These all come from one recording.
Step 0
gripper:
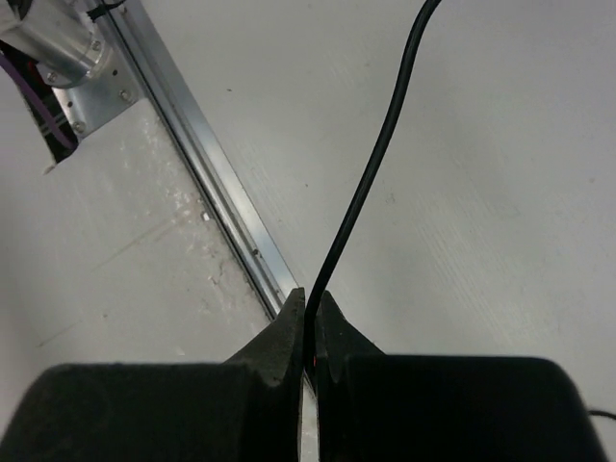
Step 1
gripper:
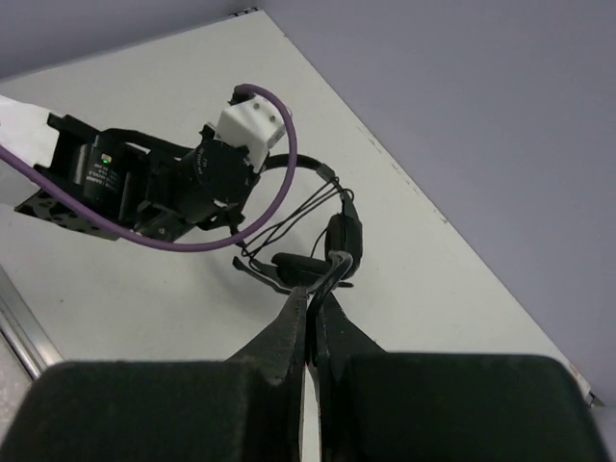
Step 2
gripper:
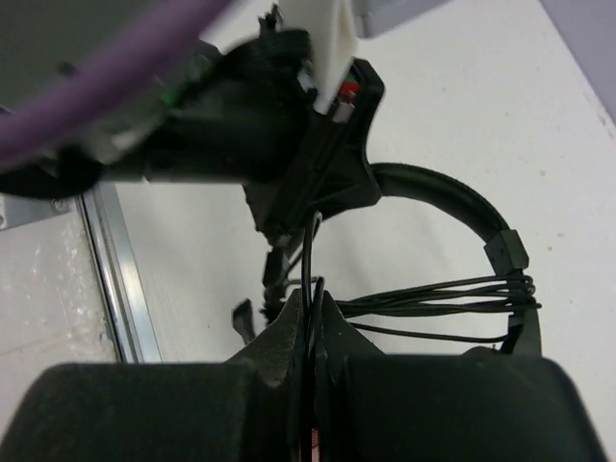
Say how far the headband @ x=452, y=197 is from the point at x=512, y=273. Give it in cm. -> A string stretched from the headband @ x=452, y=197 to the point at x=512, y=273 would measure 5.8 cm.
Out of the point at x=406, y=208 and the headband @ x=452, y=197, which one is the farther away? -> Out of the point at x=406, y=208 and the headband @ x=452, y=197, the one further from the camera is the point at x=406, y=208.
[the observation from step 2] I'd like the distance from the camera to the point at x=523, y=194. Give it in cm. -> The z-distance from the camera to the point at x=523, y=194 is 50.6 cm.
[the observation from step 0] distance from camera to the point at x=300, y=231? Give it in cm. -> The z-distance from the camera to the point at x=300, y=231 is 35.7 cm.
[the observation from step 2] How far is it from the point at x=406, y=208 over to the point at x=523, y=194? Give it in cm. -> The distance separating the point at x=406, y=208 and the point at x=523, y=194 is roughly 16.9 cm.
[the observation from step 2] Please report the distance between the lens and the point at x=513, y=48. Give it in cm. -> The distance from the camera to the point at x=513, y=48 is 57.5 cm.
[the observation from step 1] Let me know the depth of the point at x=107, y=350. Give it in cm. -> The camera sees the point at x=107, y=350 at a depth of 52.4 cm.
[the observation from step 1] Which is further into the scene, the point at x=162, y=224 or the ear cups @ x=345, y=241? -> Between the ear cups @ x=345, y=241 and the point at x=162, y=224, the one that lies farther from the camera is the ear cups @ x=345, y=241.
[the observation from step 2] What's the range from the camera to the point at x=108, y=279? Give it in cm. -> Relative to the camera, the point at x=108, y=279 sits at a depth of 40.3 cm.
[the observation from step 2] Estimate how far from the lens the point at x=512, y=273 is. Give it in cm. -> The estimated depth of the point at x=512, y=273 from the camera is 22.7 cm.
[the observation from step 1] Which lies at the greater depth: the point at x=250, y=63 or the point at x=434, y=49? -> Of the point at x=250, y=63 and the point at x=434, y=49, the more remote from the camera is the point at x=250, y=63.
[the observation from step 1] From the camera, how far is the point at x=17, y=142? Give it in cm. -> As far as I can tell, the point at x=17, y=142 is 24.8 cm from the camera.
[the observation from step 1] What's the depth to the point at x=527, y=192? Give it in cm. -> The estimated depth of the point at x=527, y=192 from the camera is 64.5 cm.
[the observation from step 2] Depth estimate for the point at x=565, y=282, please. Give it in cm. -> Along the camera's viewing axis, the point at x=565, y=282 is 47.9 cm out.
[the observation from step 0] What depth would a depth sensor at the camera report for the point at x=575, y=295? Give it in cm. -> Along the camera's viewing axis, the point at x=575, y=295 is 31.5 cm out.
